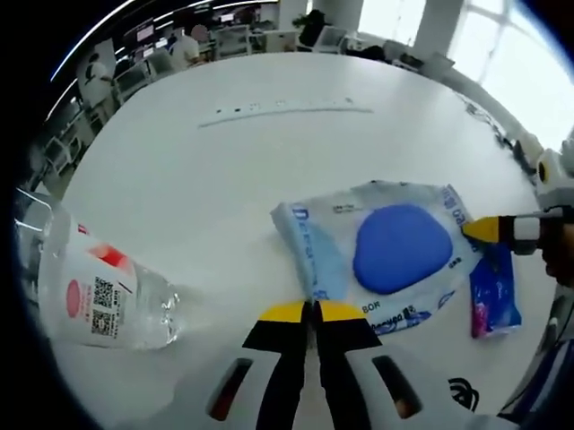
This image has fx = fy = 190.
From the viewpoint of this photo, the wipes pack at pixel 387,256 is 13.9 cm away.
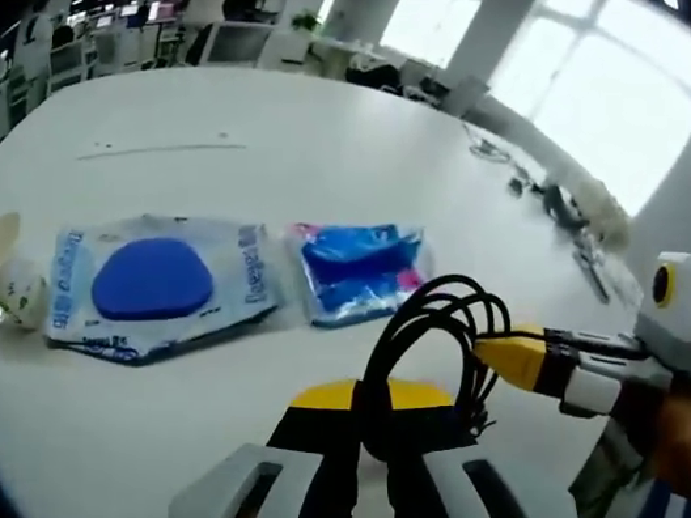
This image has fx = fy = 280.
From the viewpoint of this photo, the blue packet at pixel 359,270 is 25.3 cm away.
